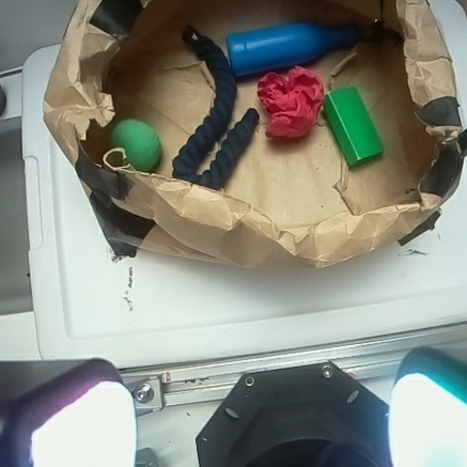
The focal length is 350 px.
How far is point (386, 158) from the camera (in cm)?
29.6
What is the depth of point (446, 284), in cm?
29.1
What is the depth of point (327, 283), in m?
0.292
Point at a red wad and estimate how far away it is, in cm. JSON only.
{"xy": [290, 102], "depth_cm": 26.1}
